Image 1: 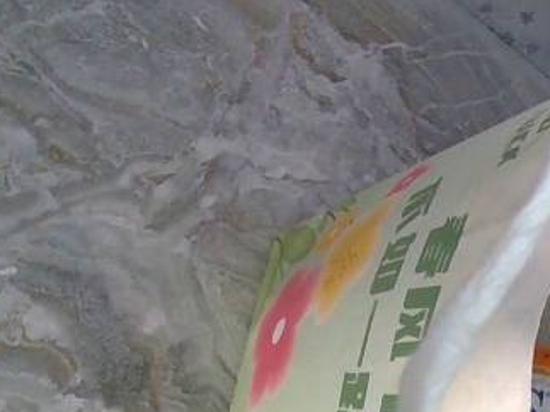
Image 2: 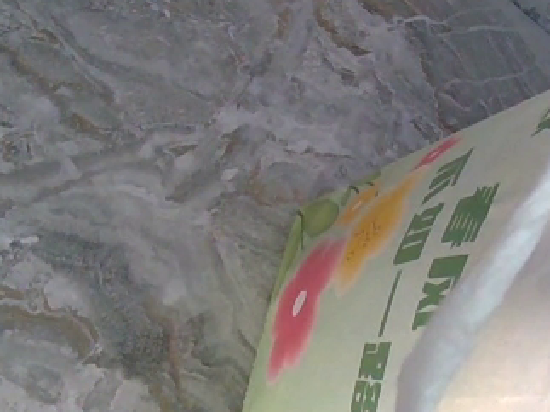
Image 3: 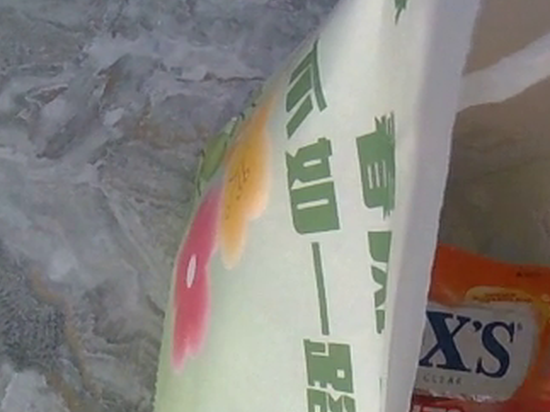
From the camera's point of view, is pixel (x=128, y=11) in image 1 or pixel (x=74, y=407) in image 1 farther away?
pixel (x=128, y=11) in image 1

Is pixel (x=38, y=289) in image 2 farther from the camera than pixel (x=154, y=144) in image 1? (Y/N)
N

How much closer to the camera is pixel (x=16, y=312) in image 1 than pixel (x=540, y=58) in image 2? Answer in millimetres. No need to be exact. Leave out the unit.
180

